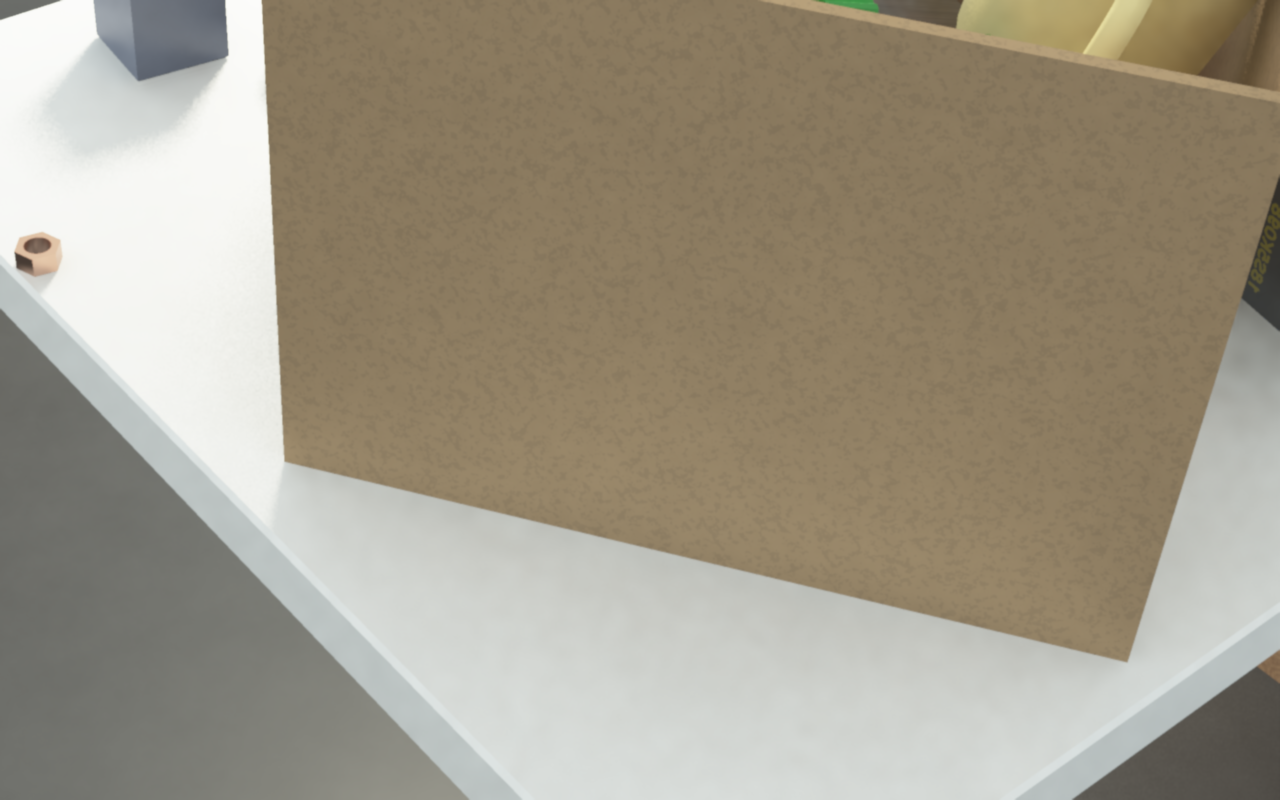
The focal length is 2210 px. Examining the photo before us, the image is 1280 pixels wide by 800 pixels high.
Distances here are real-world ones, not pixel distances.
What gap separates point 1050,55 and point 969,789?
233 millimetres

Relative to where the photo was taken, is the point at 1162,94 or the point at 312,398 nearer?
the point at 1162,94

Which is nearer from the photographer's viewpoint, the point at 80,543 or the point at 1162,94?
the point at 1162,94

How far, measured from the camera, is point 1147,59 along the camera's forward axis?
0.698 meters

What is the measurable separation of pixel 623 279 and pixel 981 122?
129mm

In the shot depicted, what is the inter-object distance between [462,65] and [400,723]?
220mm

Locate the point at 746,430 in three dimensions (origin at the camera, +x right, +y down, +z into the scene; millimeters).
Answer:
(35, 10, 717)

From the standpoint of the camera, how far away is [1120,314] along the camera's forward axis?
0.651 m

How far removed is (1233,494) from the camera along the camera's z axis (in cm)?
80.5

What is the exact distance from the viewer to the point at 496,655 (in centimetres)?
72.0

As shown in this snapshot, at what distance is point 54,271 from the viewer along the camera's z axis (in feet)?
2.808

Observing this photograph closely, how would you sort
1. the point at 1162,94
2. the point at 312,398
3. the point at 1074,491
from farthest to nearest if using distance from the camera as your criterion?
the point at 312,398, the point at 1074,491, the point at 1162,94

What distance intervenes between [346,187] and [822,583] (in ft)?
0.685

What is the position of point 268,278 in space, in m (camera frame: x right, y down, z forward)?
(-0.145, -0.047, 0.862)

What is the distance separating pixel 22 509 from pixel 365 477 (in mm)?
923

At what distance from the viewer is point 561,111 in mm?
658

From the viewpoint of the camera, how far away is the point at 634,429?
73.0 cm

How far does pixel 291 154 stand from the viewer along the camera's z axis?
69.6 centimetres

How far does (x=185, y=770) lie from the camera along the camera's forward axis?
1453 mm

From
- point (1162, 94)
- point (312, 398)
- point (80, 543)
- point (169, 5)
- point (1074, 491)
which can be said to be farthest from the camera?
point (80, 543)

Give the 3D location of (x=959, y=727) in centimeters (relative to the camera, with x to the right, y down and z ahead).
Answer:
(10.3, 10.5, 71.0)

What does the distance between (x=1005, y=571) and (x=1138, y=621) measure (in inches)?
1.82

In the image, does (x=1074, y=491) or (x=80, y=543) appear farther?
(x=80, y=543)
